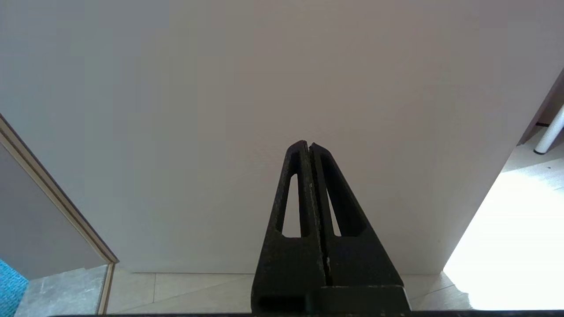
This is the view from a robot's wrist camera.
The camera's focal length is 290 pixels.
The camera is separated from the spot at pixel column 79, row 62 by 436 mm.
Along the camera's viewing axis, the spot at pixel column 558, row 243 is 902 mm out.
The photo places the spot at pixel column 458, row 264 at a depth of 876 mm.
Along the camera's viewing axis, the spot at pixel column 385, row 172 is 560 mm out.
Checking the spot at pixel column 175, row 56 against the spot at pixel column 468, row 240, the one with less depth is the spot at pixel column 175, row 56.
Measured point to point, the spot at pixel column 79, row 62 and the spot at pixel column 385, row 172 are 558 mm apart.
